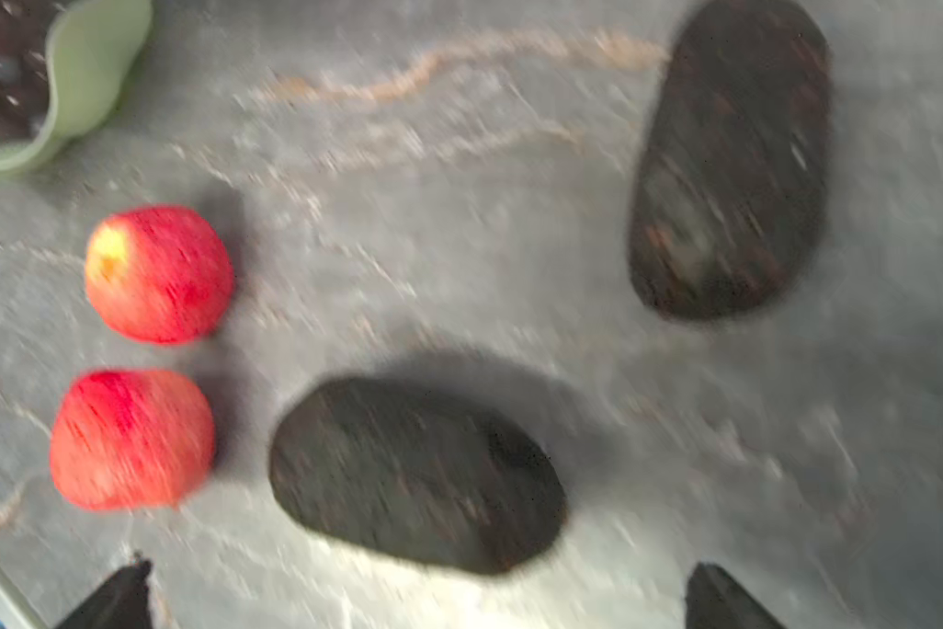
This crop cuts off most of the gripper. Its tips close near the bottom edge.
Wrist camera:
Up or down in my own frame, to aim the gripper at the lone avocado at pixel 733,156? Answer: up
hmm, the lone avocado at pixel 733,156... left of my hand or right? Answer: right
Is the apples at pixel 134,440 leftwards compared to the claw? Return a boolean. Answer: true
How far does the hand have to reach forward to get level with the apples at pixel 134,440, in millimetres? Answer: 101 millimetres
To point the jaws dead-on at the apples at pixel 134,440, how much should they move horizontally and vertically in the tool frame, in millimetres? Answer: 94 millimetres left and 63 millimetres down
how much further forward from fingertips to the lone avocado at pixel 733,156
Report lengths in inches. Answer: 3.2 inches
